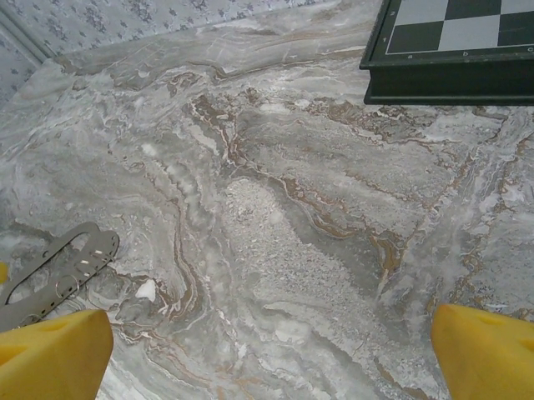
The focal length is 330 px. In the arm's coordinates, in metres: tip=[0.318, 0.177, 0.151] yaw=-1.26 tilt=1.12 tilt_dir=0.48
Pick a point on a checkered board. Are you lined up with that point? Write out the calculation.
Checkered board: at (420, 29)
Where the gripper would land if lowered vertically: (347, 384)
Error right in the image ≈ 0.113 m
Error up in the image ≈ 0.259 m
Image right, in the arm's axes = (cos(yaw), sin(yaw)) = (cos(-1.26), sin(-1.26)) = (0.306, -0.952)
Image up, in the arm's axes = (-sin(yaw), cos(yaw)) = (0.952, 0.306)
Move = error right * image right + error up * image up = 0.113 * (0.306, -0.952) + 0.259 * (0.952, 0.306) = (0.281, -0.028) m
New position = tip + move = (0.318, 0.177) + (0.281, -0.028) = (0.599, 0.149) m
Distance to move = sqrt(0.281^2 + (-0.028)^2) = 0.282 m
Lined up (within 0.02 m)? 0.282 >= 0.02, so no
